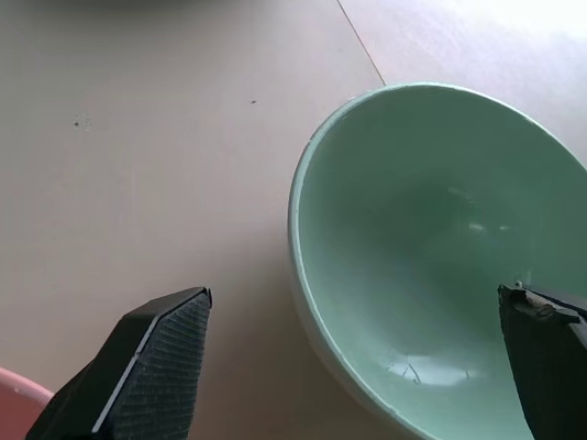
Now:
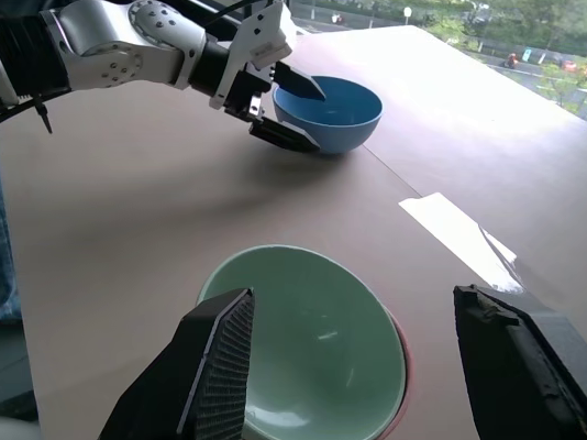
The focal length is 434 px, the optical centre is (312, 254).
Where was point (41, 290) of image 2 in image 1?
out of view
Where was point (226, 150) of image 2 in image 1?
out of view
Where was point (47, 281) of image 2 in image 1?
out of view
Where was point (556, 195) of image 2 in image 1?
out of view
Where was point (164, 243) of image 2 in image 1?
out of view
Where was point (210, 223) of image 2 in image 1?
out of view
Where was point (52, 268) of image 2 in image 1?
out of view
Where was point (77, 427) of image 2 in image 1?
out of view
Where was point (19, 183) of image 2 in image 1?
out of view
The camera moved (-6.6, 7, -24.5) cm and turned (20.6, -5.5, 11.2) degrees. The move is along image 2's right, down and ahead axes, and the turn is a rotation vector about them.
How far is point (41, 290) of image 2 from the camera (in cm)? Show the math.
In image 1: out of view, so can't triangulate
Depth ≈ 33.0 cm
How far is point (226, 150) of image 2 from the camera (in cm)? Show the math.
In image 1: out of view, so can't triangulate
Depth ≈ 49.6 cm
